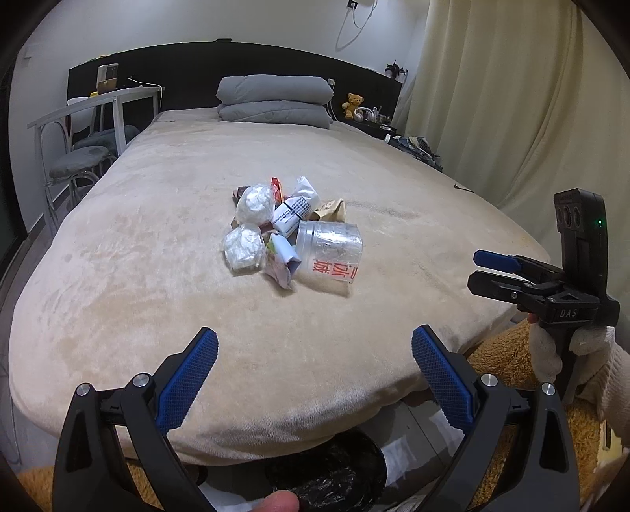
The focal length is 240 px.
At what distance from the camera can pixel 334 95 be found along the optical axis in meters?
1.770

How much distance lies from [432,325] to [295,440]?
0.725 feet

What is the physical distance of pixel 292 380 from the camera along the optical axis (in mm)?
199

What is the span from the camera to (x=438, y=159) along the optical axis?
1625mm

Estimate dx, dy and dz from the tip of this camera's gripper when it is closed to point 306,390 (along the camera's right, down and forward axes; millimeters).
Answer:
(-9, 79, 67)

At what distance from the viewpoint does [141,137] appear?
2.308 ft

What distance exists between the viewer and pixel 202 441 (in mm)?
143

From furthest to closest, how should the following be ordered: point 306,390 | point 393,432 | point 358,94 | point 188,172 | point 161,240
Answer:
point 358,94 > point 393,432 > point 188,172 > point 161,240 > point 306,390

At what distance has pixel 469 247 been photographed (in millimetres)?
469

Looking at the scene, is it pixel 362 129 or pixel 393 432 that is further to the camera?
pixel 362 129

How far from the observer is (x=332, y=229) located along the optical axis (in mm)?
276

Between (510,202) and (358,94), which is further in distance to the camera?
(358,94)

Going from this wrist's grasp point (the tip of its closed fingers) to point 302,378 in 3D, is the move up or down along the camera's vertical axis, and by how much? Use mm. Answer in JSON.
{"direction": "down", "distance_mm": 69}

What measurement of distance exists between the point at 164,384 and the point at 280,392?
0.143m

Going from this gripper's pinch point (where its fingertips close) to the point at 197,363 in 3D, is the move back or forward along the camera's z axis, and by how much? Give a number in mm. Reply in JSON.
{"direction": "back", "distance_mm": 44}

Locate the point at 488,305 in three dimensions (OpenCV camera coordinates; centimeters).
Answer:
(30.9, 7.6, 35.4)

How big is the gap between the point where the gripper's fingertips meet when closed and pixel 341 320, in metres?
0.136

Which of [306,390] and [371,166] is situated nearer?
[306,390]

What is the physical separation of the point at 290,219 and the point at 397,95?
8.161 ft

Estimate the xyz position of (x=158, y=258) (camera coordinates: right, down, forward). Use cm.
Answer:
(-19.6, -0.5, 25.7)

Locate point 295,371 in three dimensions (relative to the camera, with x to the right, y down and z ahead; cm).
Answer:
(-1.9, 9.8, 20.6)

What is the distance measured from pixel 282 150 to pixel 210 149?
0.736 feet

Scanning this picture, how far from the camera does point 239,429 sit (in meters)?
0.158

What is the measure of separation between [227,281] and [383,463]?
485mm

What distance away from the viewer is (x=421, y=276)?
354 mm

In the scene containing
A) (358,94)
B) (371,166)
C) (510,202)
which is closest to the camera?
(371,166)

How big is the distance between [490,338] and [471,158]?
60.25 inches
